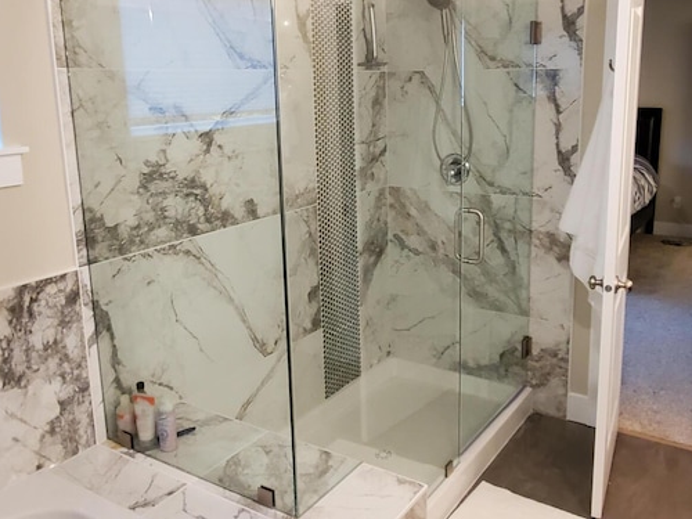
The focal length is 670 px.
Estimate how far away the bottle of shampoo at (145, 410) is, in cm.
218.2
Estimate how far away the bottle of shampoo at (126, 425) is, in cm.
220.5
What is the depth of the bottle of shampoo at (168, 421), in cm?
218.0
